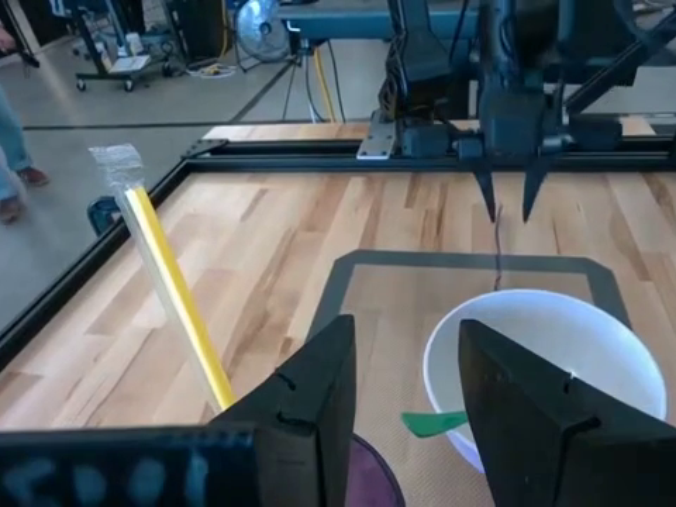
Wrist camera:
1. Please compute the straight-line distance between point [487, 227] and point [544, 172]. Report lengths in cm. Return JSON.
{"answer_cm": 12.5}
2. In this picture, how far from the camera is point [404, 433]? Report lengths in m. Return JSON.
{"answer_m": 0.348}
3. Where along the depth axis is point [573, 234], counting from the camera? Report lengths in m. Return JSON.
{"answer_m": 0.502}
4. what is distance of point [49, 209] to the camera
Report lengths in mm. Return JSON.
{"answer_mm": 2439}
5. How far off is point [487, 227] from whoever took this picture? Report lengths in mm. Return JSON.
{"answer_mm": 534}
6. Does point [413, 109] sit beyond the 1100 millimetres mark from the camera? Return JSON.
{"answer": false}
